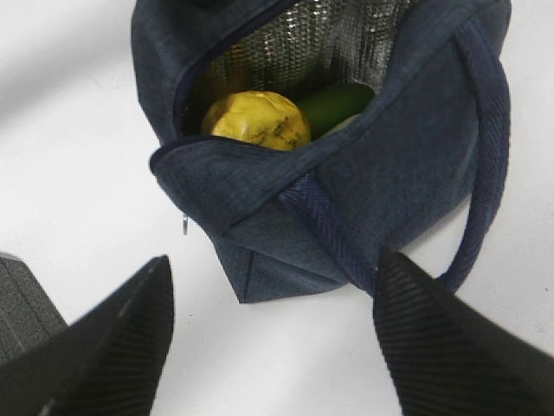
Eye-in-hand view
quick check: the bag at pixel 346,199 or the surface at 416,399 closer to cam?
surface at 416,399

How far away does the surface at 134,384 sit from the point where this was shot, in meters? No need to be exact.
0.09

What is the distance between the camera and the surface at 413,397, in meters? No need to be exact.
0.10

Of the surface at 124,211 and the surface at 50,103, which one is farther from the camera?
surface at 50,103

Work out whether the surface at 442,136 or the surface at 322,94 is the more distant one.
surface at 322,94

